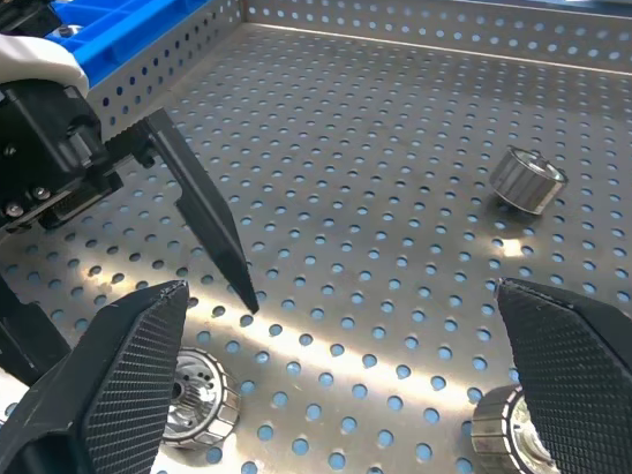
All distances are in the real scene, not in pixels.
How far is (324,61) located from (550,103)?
19.6 cm

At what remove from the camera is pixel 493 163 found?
32.5 centimetres

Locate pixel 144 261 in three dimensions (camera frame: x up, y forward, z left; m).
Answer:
(-0.014, 0.257, 0.099)

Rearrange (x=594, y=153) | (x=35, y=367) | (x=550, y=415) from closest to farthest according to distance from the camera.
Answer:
(x=550, y=415), (x=35, y=367), (x=594, y=153)

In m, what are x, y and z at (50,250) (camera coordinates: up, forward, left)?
(-0.008, 0.261, 0.159)

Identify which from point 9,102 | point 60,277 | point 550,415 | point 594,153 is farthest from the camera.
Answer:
point 594,153

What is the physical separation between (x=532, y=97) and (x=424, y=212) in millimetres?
177

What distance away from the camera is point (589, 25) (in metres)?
0.399

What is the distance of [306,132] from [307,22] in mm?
179

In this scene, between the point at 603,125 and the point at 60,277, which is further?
the point at 603,125

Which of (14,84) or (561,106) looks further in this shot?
(561,106)

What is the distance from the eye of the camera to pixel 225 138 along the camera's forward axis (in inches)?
13.39

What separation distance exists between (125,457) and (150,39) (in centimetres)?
37.2

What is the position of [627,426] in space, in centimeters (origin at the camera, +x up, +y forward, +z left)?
(-2.7, 6.6, -4.4)

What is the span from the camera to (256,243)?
27.0 cm

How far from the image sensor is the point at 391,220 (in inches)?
11.18

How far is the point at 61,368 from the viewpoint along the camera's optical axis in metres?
0.064

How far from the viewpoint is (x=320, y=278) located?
0.252 m

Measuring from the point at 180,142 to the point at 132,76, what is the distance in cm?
21.7

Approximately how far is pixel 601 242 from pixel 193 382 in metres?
0.245

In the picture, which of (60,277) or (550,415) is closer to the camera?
(550,415)

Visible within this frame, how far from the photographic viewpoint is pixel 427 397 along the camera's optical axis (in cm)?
20.8

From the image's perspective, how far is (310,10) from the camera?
17.87 inches
